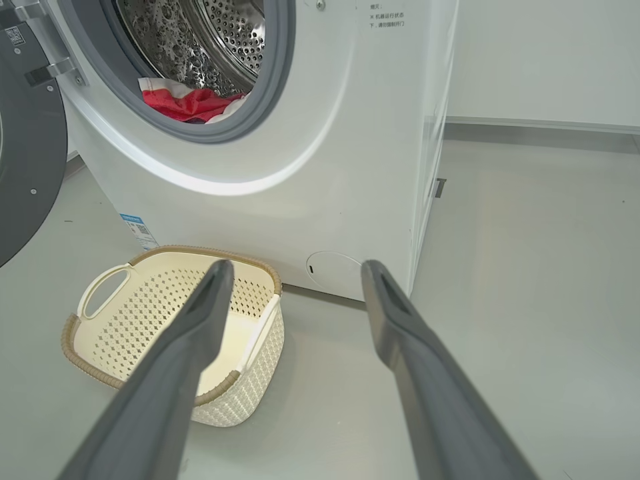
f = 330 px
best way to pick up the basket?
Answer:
grip it by a handle
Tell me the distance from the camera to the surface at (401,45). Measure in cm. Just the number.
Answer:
29.9
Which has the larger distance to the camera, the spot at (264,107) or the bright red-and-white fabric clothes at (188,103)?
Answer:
bright red-and-white fabric clothes
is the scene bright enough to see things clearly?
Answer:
yes, bright and even
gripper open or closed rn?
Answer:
open
